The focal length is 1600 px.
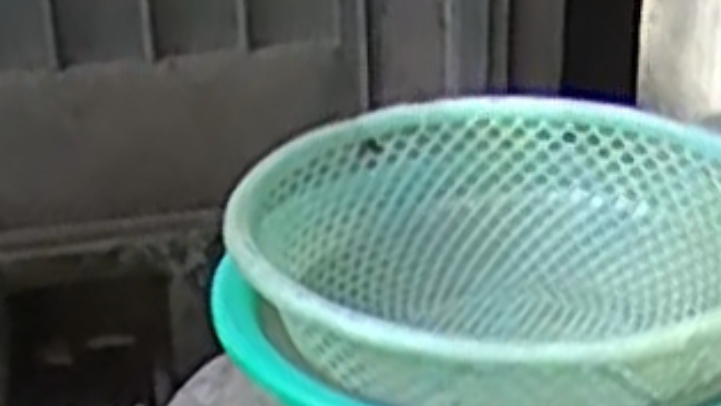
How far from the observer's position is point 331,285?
0.941 m

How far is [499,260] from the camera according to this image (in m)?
0.965

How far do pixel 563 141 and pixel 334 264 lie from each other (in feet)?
0.515

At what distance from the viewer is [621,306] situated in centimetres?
93.9

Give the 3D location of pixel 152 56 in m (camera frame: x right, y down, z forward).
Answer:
(-0.300, -0.212, 2.318)

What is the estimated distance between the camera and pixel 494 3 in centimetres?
239.1

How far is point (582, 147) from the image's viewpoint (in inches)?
37.82

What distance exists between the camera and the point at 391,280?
3.133 feet

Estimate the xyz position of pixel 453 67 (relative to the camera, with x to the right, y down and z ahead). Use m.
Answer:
(0.139, -0.203, 2.425)

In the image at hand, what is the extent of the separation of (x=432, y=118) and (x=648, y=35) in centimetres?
48.9

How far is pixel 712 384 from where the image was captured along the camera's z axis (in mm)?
784

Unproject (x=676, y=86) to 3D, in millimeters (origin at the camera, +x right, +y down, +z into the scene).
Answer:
(264, -98, 1355)

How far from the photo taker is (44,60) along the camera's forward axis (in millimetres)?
2306

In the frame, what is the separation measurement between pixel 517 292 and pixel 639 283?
0.243 ft

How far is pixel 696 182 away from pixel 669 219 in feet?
0.087

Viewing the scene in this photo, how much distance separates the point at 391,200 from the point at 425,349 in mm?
248

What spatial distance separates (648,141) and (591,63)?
162.0 cm

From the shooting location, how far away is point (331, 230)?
0.942m
